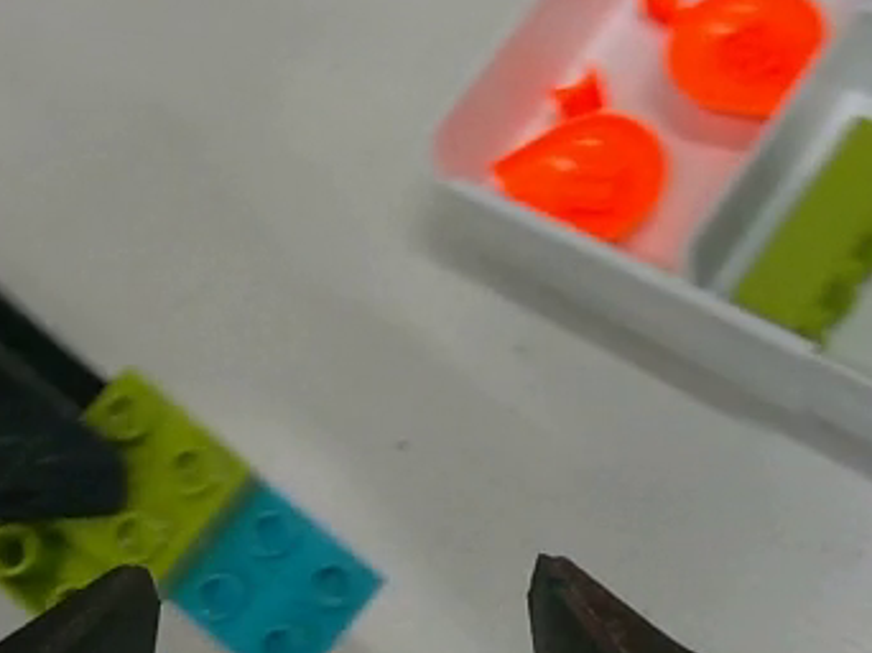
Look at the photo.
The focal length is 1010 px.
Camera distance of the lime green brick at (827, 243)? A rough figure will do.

The depth is 261 millimeters.

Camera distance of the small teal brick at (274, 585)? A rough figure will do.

The depth is 190 millimeters.

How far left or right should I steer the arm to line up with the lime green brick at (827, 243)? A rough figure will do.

Looks like 123 millimeters right.

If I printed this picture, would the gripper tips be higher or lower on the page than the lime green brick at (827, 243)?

The gripper tips are lower in the picture.

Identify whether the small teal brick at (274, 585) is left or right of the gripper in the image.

Should be left.

